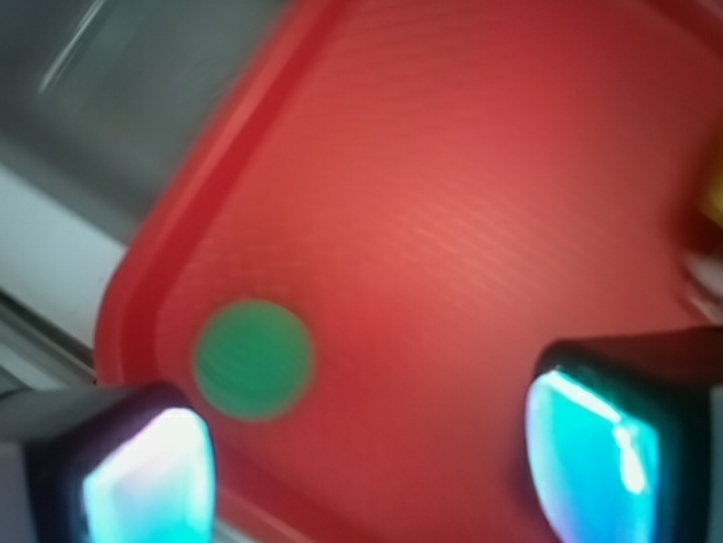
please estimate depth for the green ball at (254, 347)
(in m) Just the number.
0.18

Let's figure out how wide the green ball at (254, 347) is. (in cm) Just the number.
5

